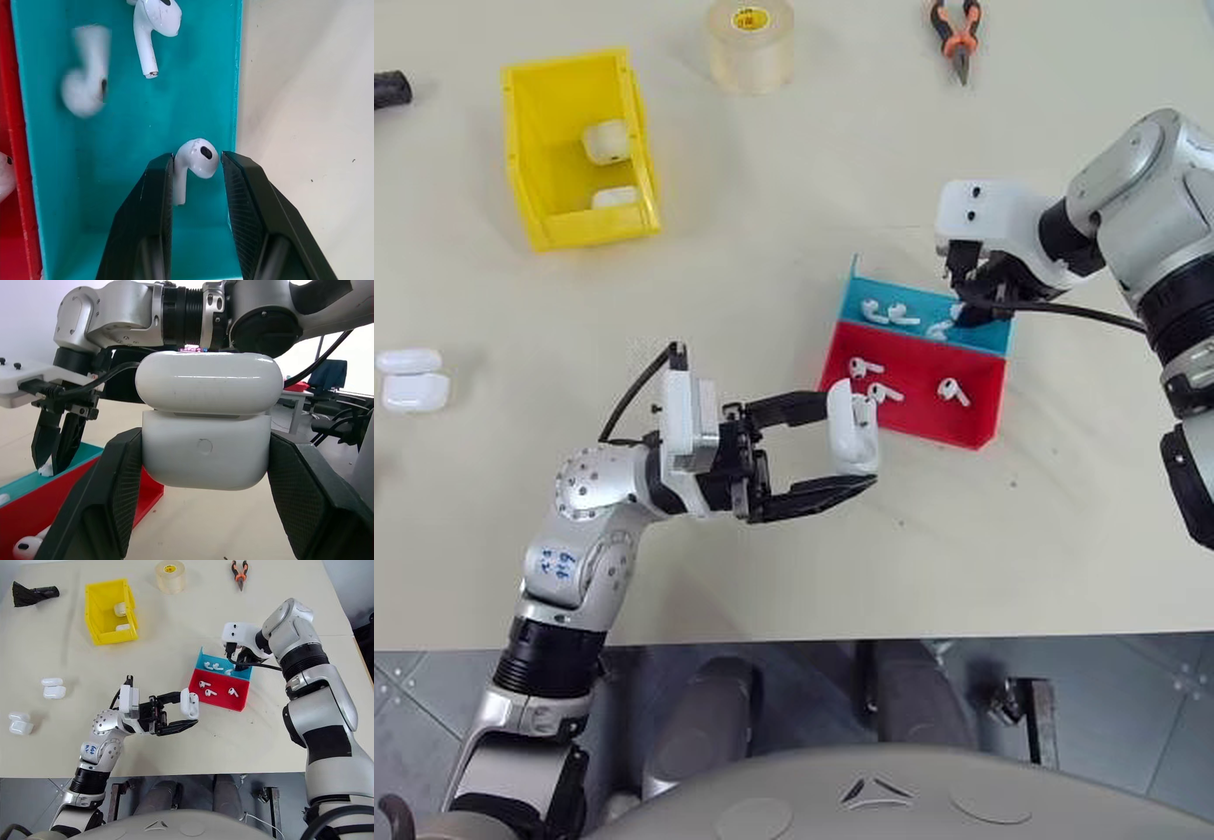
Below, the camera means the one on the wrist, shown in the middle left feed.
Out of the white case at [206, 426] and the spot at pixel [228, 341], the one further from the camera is the spot at pixel [228, 341].
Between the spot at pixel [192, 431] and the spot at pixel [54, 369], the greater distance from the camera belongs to the spot at pixel [54, 369].
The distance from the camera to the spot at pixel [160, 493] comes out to 0.257 meters.
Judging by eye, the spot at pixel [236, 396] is 0.077 meters from the camera.
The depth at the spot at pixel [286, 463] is 0.077 meters.
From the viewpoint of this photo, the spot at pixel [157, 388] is 0.080 meters away.
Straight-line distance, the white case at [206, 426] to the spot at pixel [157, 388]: 0.022 meters.
